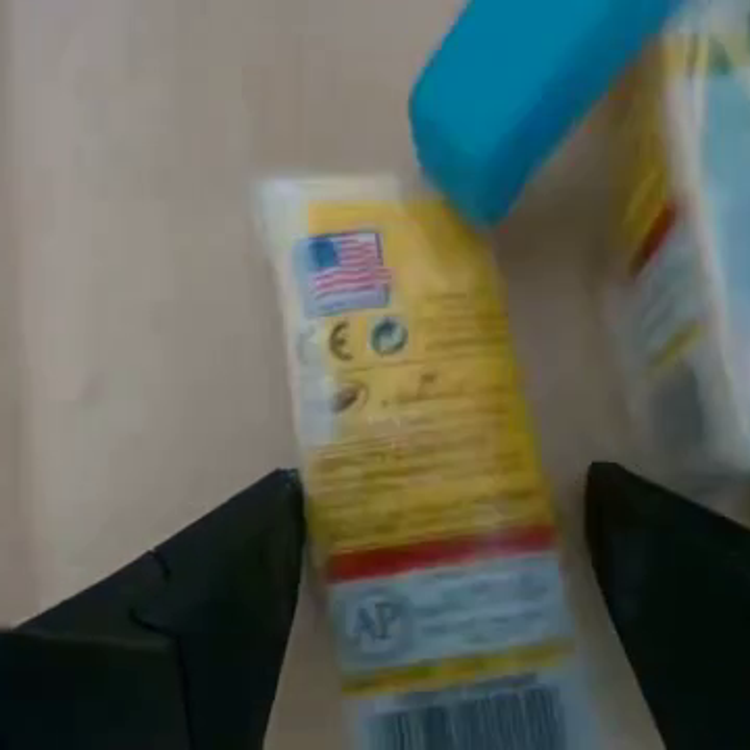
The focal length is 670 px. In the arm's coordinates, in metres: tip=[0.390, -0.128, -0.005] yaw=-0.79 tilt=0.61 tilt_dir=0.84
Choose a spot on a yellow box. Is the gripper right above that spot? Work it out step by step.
Yellow box: at (426, 501)
Spot straight below the gripper: (443, 491)
Error right in the image ≈ -0.004 m
Error up in the image ≈ -0.002 m
Image right, in the arm's axes = (cos(yaw), sin(yaw)) = (cos(-0.79), sin(-0.79)) = (0.704, -0.710)
Image up, in the arm's axes = (-sin(yaw), cos(yaw)) = (0.710, 0.704)
Move = error right × image right + error up × image up = -0.004 × (0.704, -0.710) + (-0.002) × (0.710, 0.704) = (-0.004, 0.001) m
Goal = tip + move = (0.390, -0.128) + (-0.004, 0.001) = (0.386, -0.127) m
Distance to move = √((-0.004)² + 0.001²) = 0.004 m
Lined up (within 0.02 m)? 0.004 < 0.02, so yes
